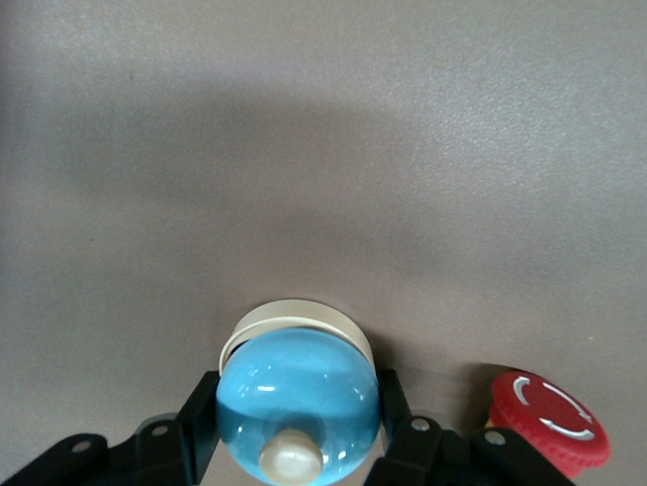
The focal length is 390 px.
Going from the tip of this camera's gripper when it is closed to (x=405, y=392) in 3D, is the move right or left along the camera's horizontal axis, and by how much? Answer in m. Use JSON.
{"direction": "right", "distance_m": 0.043}

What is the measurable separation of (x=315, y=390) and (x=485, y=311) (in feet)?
0.235

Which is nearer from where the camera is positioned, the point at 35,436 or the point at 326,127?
the point at 326,127

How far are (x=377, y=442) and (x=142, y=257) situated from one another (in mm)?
122

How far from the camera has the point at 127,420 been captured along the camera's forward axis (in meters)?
0.166

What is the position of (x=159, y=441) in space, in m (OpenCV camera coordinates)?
(-0.046, 0.054, 0.107)

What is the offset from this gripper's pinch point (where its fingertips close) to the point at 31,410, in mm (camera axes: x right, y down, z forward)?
(-115, 11, 3)

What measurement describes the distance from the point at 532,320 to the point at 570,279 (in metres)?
0.020

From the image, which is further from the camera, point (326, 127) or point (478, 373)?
point (478, 373)

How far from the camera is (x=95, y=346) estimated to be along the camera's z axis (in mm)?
157

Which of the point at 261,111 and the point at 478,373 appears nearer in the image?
the point at 261,111

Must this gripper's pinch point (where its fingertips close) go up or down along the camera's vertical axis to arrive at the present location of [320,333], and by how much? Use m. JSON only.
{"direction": "up", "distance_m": 0.029}

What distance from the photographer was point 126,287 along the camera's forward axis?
14.9cm

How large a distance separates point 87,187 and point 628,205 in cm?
19.1

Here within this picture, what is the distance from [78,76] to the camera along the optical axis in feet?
0.424

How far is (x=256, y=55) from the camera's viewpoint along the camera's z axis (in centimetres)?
12.6

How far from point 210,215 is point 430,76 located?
8.8cm

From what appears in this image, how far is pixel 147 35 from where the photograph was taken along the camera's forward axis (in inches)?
4.92

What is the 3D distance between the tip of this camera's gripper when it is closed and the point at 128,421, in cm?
7.6

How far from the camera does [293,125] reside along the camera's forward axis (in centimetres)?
13.1

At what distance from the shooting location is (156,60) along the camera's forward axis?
0.417 feet

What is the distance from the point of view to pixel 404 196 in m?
0.136

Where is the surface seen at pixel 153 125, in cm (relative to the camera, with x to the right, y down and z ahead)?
(-5.9, -4.1, 13.3)

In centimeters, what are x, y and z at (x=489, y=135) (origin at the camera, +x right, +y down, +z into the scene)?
(5.5, -3.6, 13.0)
